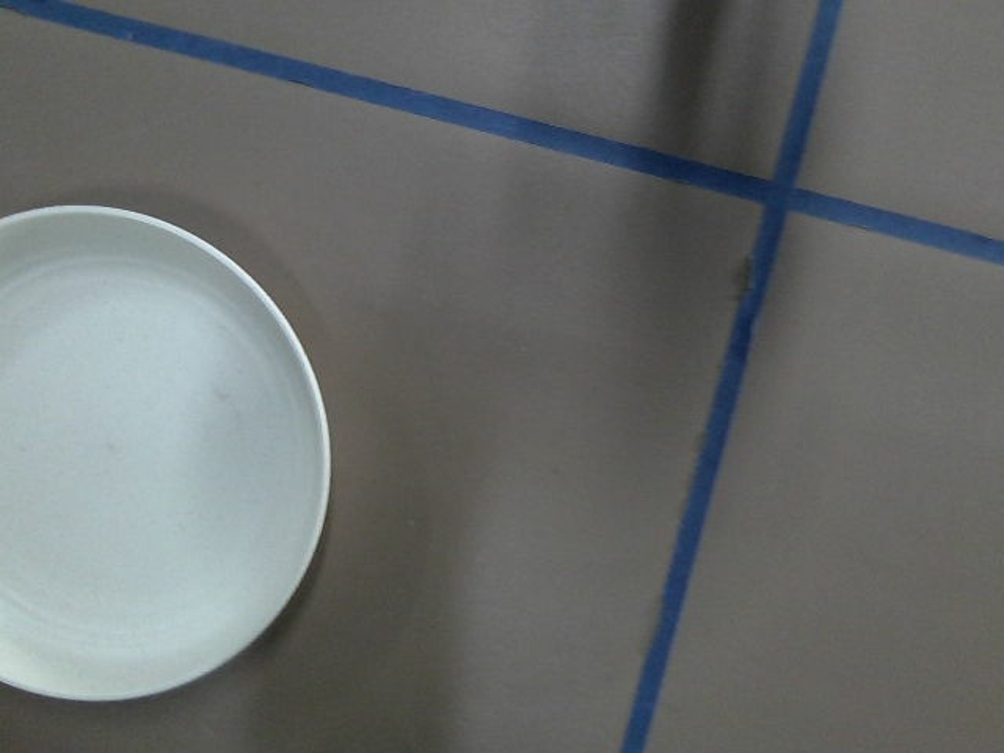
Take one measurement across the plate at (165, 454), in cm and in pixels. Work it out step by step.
Real size ≈ 19.3 cm
Opposite edges: (165, 223), (165, 689)
Size in pixels = 689 - 223 = 466 px
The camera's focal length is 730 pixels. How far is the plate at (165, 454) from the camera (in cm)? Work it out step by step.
Distance = focal length * real size / size in pixels = 730 * 19.3 / 466 = 30.2 cm
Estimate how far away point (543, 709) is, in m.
0.310
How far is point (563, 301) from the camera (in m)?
0.302
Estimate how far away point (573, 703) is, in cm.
30.9
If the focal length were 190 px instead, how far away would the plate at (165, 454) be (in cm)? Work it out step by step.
Distance = focal length * real size / size in pixels = 190 * 19.3 / 466 = 7.9 cm
